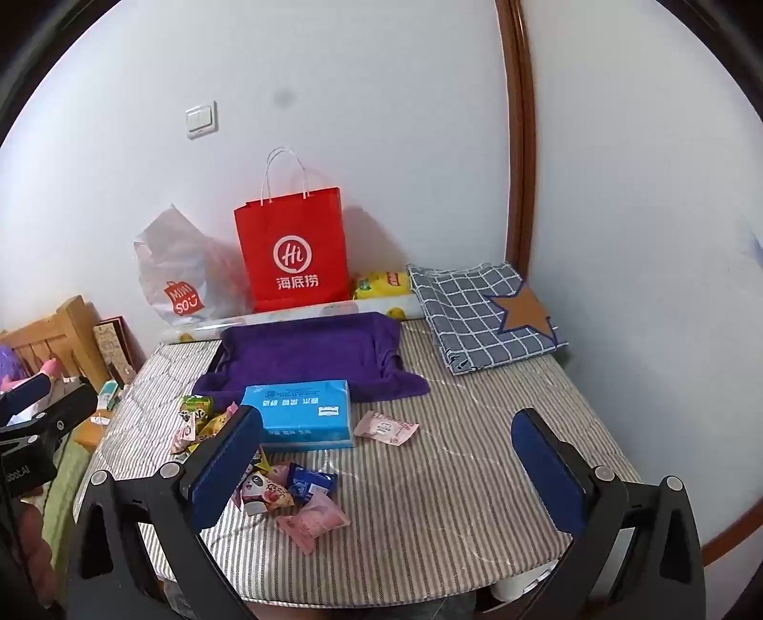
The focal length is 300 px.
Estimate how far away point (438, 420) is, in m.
0.41
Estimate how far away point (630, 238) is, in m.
0.36
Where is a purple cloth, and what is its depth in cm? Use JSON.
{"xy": [353, 347], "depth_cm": 54.7}
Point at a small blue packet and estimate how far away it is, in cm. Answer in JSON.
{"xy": [305, 483], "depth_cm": 30.3}
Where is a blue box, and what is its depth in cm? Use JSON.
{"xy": [303, 416], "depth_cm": 34.7}
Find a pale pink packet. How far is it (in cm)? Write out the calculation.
Location: (377, 427)
Endpoints: (359, 421), (410, 436)
Size in pixels = sqrt((410 - 359)^2 + (436 - 421)^2) = 53 px
Physical size: about 7.3 cm
Distance = focal length * physical size / size in pixels = 300 * 7.3 / 53 = 41.3 cm
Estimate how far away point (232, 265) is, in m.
0.69
